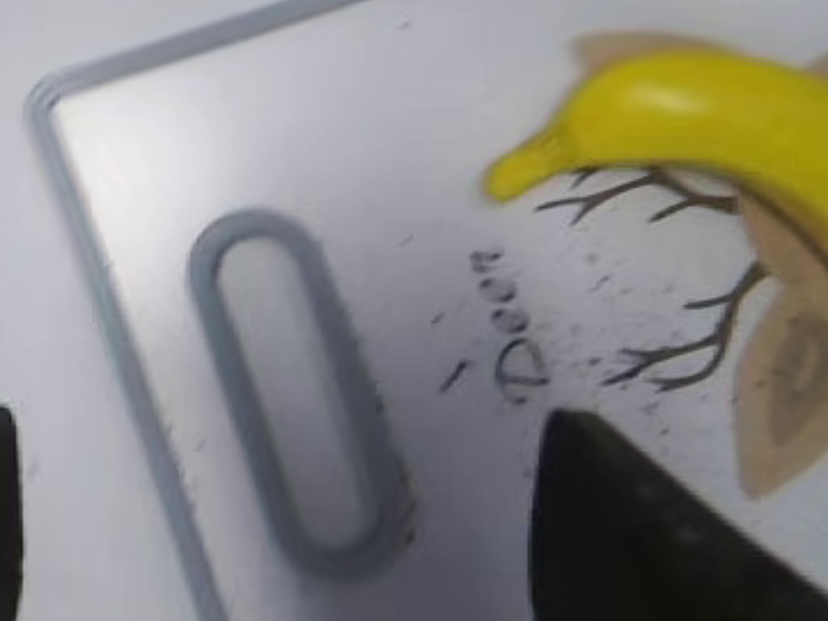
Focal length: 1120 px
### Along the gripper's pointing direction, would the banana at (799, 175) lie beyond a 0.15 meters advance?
Yes.

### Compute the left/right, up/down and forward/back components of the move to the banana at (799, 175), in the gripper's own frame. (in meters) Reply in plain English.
The gripper should go 0.141 meters to the right, 0.028 meters down and 0.184 meters forward.

